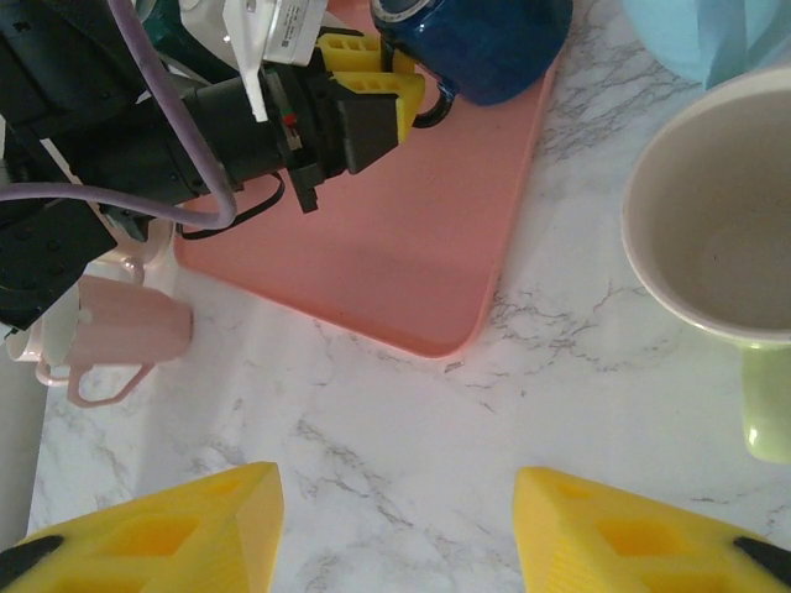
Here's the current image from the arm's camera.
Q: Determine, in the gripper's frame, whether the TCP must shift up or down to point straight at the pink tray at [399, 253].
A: down
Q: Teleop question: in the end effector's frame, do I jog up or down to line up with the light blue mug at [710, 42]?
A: up
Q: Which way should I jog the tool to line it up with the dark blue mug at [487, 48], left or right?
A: right
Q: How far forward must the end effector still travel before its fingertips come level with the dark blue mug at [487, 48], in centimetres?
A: 23.0 cm
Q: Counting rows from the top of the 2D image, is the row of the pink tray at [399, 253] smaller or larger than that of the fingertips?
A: smaller
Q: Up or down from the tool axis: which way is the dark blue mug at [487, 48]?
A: up
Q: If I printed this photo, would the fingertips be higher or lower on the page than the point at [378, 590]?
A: higher
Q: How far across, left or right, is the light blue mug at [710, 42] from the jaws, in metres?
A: 0.106 m right
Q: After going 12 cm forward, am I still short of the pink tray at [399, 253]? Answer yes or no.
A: yes
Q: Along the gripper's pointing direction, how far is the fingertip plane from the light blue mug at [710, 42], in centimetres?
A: 11.8 cm
